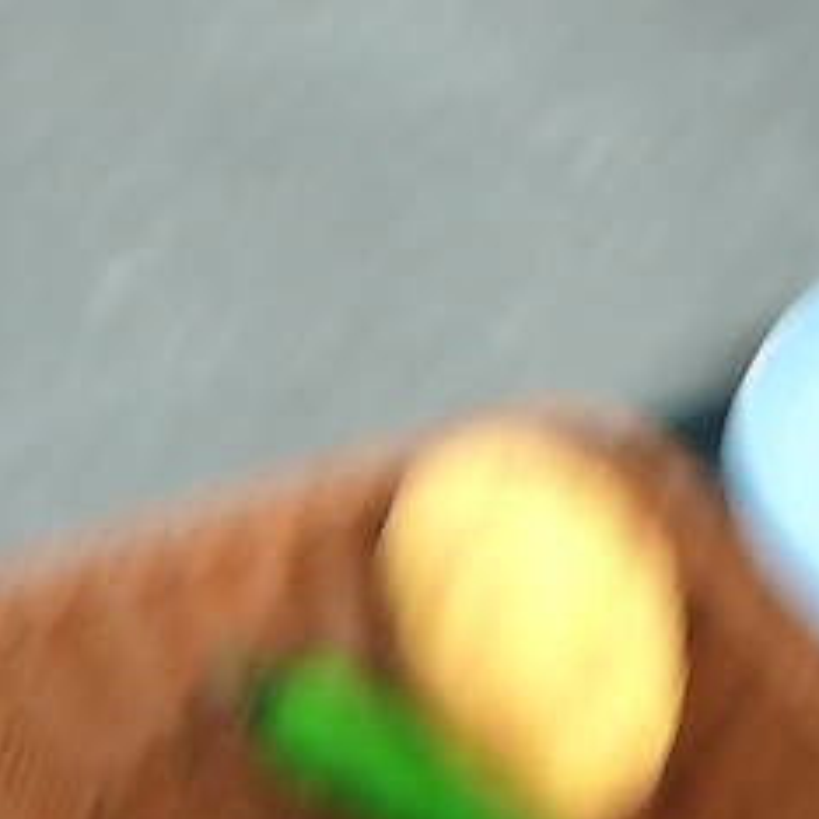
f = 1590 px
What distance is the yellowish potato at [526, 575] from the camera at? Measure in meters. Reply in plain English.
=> In this image, the depth of the yellowish potato at [526, 575] is roughly 0.349 m.
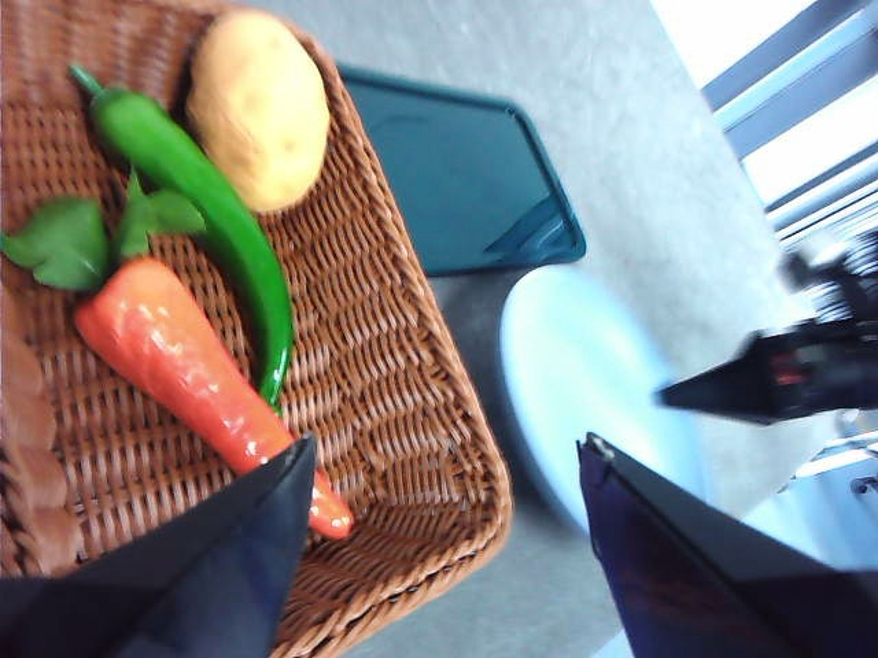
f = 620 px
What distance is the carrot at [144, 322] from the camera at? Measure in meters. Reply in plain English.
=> In this image, the depth of the carrot at [144, 322] is roughly 0.235 m.
